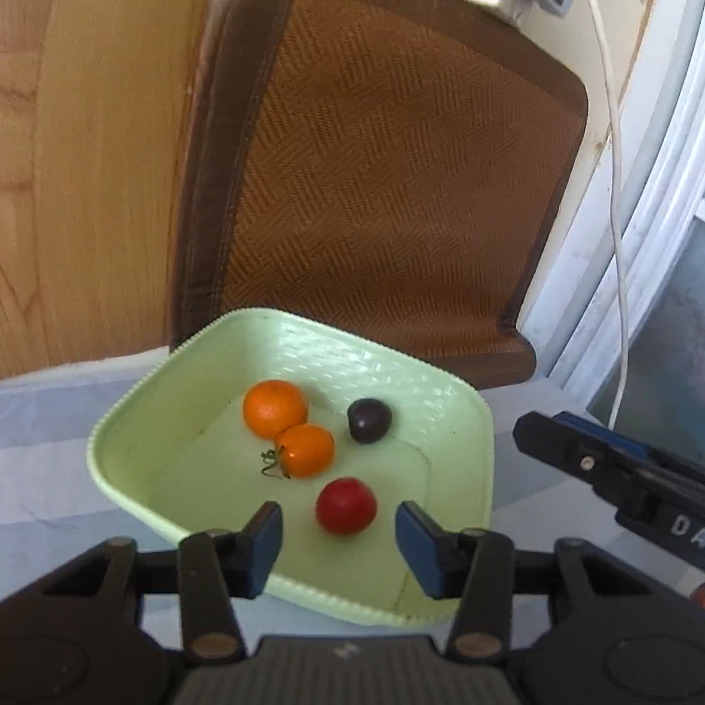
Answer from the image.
width across the red tomato seen at column 346, row 508 = 30mm
viewer distance to the pale green basket seen at column 173, row 454 = 227mm
